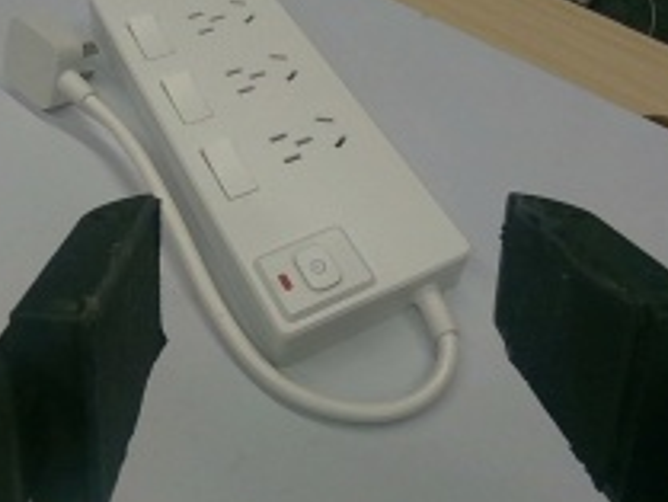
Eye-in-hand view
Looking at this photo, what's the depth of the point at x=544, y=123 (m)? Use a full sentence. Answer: Seen from the camera, the point at x=544, y=123 lies at a depth of 0.35 metres.
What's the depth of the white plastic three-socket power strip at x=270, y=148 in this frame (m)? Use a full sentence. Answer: By my estimate, the white plastic three-socket power strip at x=270, y=148 is 0.29 metres from the camera.
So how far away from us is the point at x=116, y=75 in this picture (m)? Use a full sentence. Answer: Looking through the camera, the point at x=116, y=75 is about 0.34 metres away.
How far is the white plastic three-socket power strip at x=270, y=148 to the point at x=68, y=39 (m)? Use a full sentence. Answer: As the crow flies, the white plastic three-socket power strip at x=270, y=148 to the point at x=68, y=39 is 0.11 metres.
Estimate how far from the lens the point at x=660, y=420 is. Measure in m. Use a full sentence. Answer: The camera is separated from the point at x=660, y=420 by 0.08 metres.
